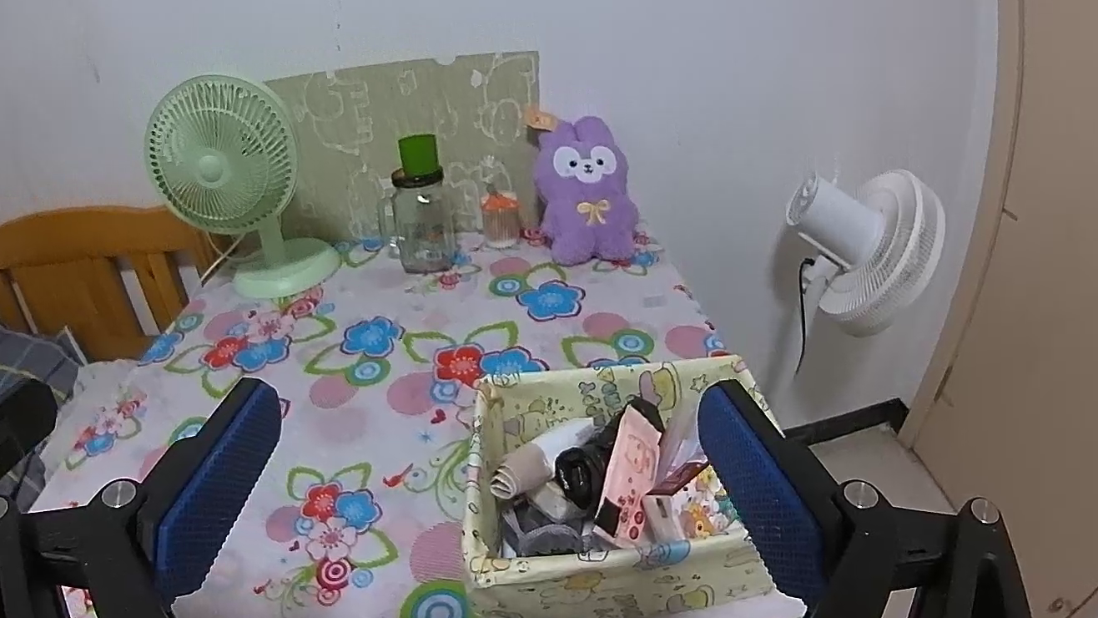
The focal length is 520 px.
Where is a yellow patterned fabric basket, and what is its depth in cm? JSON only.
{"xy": [576, 581], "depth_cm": 21.7}
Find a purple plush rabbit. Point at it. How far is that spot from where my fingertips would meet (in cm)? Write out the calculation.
Where the fingertips would meet: at (492, 379), depth: about 12.9 cm
Purple plush rabbit: at (586, 193), depth: about 69.6 cm
Forward = object depth - fingertip depth = 69.6 - 12.9 = 56.7 cm
Right of the fingertips: about 13.4 cm
Down from the fingertips: about -9.8 cm
Total distance = sqrt(forward^2 + right^2 + down^2) = sqrt(56.7^2 + 13.4^2 + (-9.8)^2) = 59.1 cm
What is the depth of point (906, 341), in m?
0.98
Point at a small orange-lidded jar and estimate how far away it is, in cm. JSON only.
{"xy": [501, 218], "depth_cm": 74.9}
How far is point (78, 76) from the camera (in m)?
0.71
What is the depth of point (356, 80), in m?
0.75
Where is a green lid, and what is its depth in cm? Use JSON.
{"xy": [419, 154], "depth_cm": 66.4}
